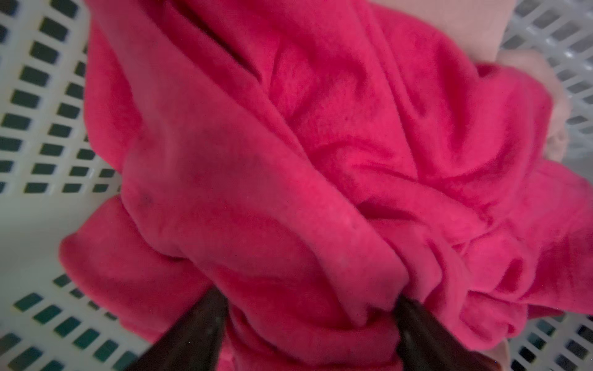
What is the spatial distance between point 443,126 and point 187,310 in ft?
0.399

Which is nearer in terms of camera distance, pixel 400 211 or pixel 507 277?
pixel 400 211

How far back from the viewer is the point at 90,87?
89 mm

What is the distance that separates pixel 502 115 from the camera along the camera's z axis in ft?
0.278

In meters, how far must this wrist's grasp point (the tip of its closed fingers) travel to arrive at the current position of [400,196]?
0.062

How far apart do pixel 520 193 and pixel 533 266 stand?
0.150 feet

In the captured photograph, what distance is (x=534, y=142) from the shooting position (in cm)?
8.9

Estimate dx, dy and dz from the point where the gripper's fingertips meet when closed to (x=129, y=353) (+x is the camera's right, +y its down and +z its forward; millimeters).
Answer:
(-85, 28, 8)

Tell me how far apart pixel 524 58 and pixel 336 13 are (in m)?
0.090

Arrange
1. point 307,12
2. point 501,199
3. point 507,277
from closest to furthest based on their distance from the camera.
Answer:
point 307,12 → point 501,199 → point 507,277

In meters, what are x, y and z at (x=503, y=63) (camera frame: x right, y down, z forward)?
(0.089, -0.048, 0.090)

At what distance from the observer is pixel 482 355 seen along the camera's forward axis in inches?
4.96

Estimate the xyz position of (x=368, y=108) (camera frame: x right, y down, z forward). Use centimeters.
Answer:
(2.5, -2.5, 7.4)

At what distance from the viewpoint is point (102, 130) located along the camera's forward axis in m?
0.092

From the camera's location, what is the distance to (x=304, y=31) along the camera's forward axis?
0.070m

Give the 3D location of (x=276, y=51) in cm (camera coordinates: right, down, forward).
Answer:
(-0.8, -4.3, 7.3)

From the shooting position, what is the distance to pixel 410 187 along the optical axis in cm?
8.2

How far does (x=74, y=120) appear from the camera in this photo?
0.111 metres

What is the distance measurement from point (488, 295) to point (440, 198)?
0.266 feet

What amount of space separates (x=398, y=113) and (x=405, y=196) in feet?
0.101

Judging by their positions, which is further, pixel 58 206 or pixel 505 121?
pixel 58 206

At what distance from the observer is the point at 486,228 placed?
0.300 feet

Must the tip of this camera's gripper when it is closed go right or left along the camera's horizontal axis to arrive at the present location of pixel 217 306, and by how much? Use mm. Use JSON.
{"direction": "left", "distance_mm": 31}

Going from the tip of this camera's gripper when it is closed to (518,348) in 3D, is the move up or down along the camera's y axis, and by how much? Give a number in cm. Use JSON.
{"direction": "down", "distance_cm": 4.9}

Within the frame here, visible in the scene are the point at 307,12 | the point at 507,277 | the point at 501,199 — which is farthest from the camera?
the point at 507,277

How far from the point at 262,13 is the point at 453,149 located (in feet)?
0.289

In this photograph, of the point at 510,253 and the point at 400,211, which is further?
the point at 510,253
